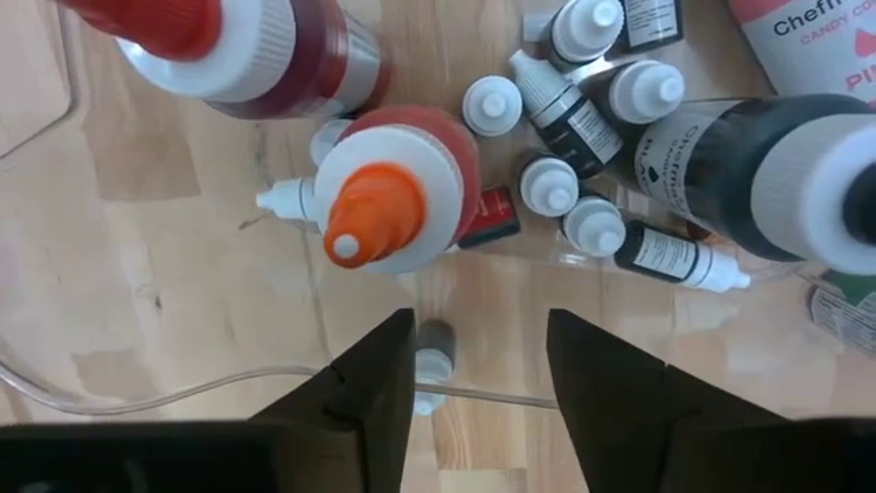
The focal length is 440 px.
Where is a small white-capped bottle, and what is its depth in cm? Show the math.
Pixel: (589, 41)
Edge pixels: (550, 34), (619, 34)
Apparent size = 619 - 550 = 69 px
True size ≈ 2.1 cm
Depth = focal length × true size / apparent size = 440 × 2.1 / 69 = 13.4 cm
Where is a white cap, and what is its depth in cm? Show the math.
Pixel: (646, 93)
Edge pixels: (647, 60), (647, 123)
Apparent size = 123 - 60 = 63 px
True size ≈ 1.7 cm
Depth = focal length × true size / apparent size = 440 × 1.7 / 63 = 11.9 cm
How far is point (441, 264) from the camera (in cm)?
18.9
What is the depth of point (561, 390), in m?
0.095
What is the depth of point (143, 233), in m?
0.195
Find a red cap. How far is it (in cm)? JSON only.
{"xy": [174, 26], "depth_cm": 6.8}
